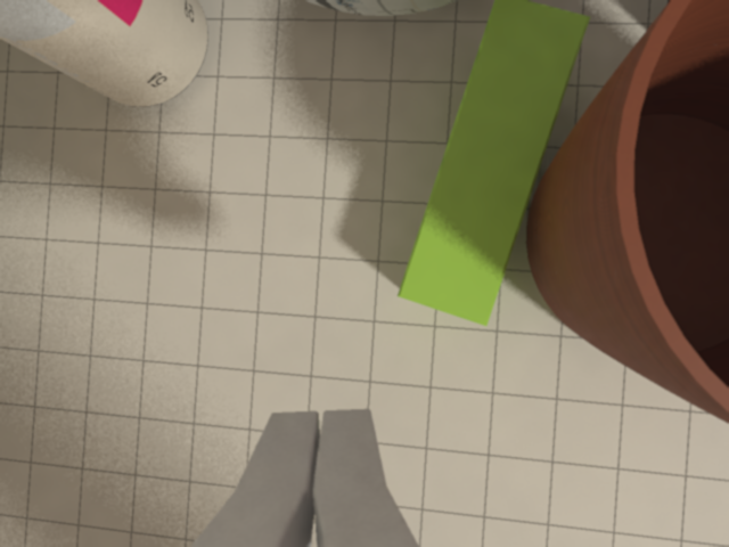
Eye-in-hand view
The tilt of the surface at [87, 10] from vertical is 0°.
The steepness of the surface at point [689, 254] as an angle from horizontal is 0°.
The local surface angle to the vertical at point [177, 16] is 0°.
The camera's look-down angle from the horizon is 82°.
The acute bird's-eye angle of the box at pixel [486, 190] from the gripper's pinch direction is 69°.
